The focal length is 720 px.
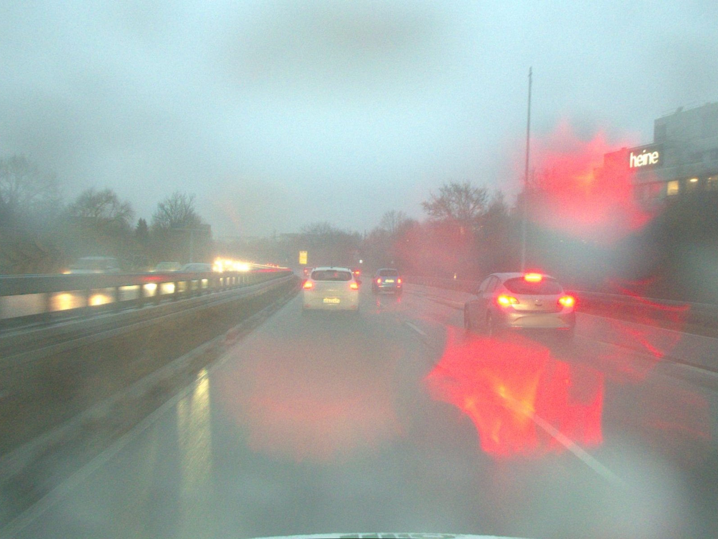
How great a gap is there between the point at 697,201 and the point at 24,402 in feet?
80.7

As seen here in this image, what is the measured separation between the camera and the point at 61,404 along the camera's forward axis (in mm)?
7414

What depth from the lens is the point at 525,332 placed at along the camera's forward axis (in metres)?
14.2

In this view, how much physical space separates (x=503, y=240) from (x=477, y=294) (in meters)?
1.13

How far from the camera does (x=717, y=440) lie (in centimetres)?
669

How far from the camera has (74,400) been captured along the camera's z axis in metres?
7.52

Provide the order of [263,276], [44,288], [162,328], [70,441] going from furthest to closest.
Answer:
[263,276] > [162,328] > [44,288] > [70,441]

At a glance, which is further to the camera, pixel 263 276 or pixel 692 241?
pixel 263 276

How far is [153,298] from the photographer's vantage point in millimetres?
13781

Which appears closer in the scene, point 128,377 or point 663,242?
point 128,377

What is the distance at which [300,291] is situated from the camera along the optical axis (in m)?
20.6

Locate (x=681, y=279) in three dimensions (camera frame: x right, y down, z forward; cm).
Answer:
(1158, 35, 2599)

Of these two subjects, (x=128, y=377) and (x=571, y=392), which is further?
(x=571, y=392)

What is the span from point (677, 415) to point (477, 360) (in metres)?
6.47

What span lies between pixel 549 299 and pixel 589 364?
4.59ft

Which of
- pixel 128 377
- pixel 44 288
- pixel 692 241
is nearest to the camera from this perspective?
pixel 44 288

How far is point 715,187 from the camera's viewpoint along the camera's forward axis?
994 inches

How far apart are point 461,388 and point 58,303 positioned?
512 cm

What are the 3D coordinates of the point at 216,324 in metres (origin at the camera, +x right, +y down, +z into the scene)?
(-3.48, 1.27, 17.73)

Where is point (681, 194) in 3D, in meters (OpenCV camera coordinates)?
(11.81, -2.62, 26.51)

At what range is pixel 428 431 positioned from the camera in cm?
701

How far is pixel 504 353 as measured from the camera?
14280 mm

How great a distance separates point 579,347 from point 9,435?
10852 mm
